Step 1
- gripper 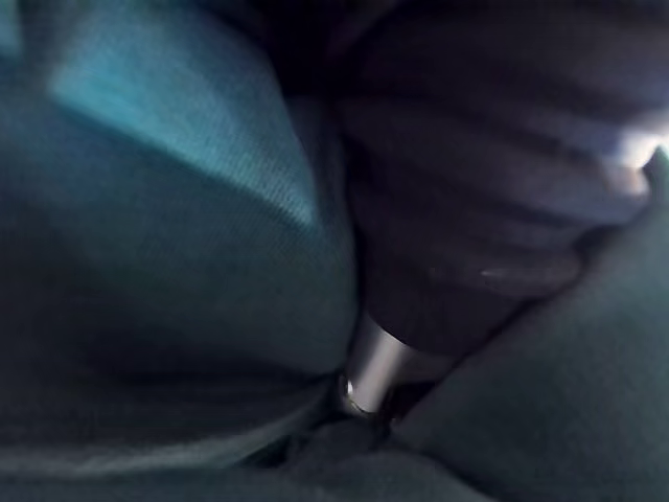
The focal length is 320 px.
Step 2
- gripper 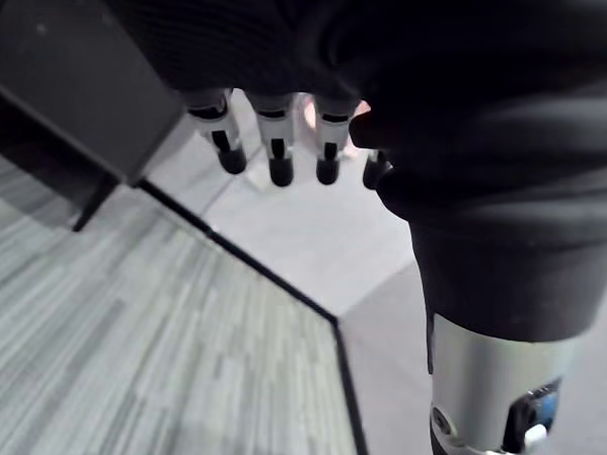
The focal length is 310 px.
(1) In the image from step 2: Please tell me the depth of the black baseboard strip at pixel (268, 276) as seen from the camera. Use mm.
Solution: Somewhere near 1455 millimetres.
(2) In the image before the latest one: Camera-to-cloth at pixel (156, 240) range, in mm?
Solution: Looks like 66 millimetres.
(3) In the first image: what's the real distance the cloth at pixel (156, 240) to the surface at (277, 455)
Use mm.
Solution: Just about 56 millimetres.
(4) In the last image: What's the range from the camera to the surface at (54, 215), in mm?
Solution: I'd say 850 millimetres.
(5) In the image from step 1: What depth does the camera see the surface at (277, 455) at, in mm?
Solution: It's 75 millimetres away.
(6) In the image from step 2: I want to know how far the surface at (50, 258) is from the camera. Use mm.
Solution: 748 millimetres or so.
